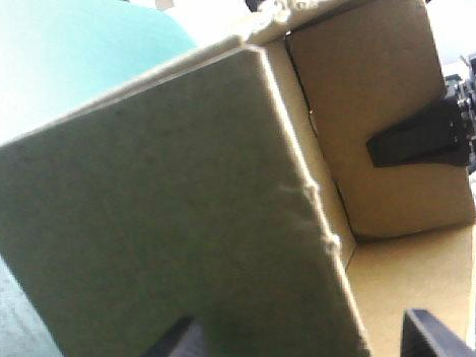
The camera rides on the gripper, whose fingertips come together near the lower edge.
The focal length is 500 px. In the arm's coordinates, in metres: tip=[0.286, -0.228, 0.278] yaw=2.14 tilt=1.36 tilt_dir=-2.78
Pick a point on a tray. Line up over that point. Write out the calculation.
Tray: at (210, 223)
Going straight down, the gripper lands at: (304, 350)
Offset right in the image ≈ -0.034 m
Offset up in the image ≈ 0.015 m
Image right, in the arm's axes = (cos(yaw), sin(yaw)) = (cos(2.14), sin(2.14)) = (-0.539, 0.842)
Image up, in the arm's axes = (-sin(yaw), cos(yaw)) = (-0.842, -0.539)
Move = offset right · image right + offset up · image up = -0.034 · (-0.539, 0.842) + 0.015 · (-0.842, -0.539) = (0.006, -0.037) m
Target = tip + move = (0.286, -0.228) + (0.006, -0.037) = (0.292, -0.265) m
Length of the move = √(0.006² + (-0.037)²) = 0.037 m
Lined up before moving (within 0.02 m)? 0.037 ≥ 0.02, so no
